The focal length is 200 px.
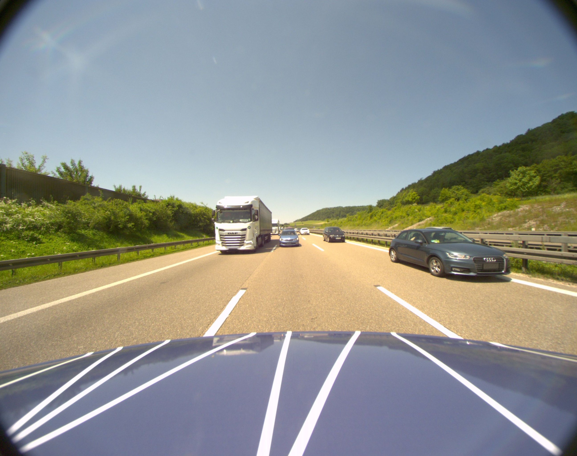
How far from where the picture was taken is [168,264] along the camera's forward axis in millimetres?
10343

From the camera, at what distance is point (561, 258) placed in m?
5.27

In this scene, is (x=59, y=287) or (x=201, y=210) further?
(x=201, y=210)

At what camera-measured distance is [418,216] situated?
2103 inches

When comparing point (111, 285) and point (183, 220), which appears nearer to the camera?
point (111, 285)

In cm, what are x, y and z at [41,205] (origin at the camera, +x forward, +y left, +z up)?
(1321, 1618, 160)

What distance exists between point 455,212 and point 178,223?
50709 millimetres

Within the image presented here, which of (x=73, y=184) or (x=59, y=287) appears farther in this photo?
(x=73, y=184)

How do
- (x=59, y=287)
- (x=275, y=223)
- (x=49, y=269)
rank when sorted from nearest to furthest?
(x=59, y=287) < (x=49, y=269) < (x=275, y=223)

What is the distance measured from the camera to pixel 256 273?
7636 millimetres

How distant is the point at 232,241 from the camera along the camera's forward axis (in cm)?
1249

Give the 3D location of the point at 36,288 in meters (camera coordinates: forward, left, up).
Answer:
(6.28, 7.84, -1.81)

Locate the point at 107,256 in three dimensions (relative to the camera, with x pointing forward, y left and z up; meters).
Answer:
(9.63, 8.67, -1.25)

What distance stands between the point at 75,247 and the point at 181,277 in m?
9.16

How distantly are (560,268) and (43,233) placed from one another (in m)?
21.1

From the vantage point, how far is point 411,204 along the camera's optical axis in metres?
67.0

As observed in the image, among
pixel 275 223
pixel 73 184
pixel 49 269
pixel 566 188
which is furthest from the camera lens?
pixel 566 188

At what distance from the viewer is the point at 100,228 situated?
46.8 ft

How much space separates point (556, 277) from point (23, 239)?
21081mm

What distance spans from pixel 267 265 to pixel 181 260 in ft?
18.6

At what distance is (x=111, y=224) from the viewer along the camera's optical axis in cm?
1457

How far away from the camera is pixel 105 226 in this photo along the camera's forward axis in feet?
47.0

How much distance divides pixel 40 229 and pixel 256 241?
11.5 m
